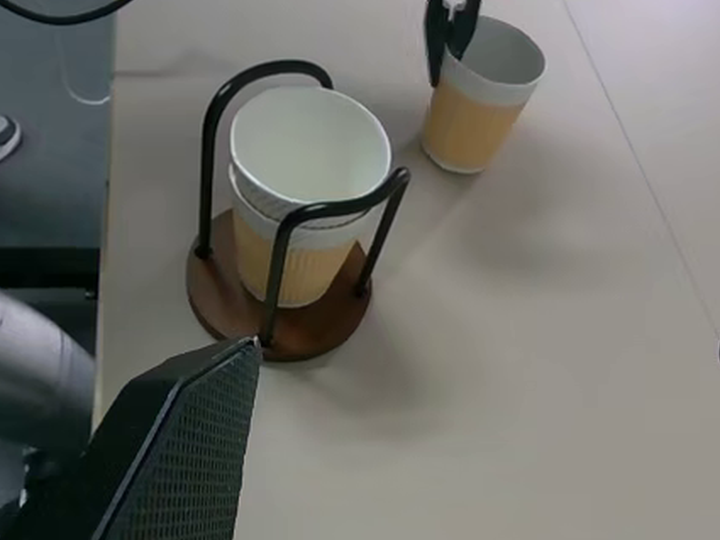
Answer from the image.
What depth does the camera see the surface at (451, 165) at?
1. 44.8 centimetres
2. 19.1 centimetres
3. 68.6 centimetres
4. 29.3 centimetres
1.
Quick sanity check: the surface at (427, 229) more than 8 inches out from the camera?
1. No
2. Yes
2.
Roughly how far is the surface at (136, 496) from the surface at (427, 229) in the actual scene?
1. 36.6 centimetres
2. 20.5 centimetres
1.
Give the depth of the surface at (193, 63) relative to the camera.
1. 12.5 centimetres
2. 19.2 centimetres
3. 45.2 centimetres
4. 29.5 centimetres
3.
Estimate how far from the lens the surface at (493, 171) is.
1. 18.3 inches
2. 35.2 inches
1.
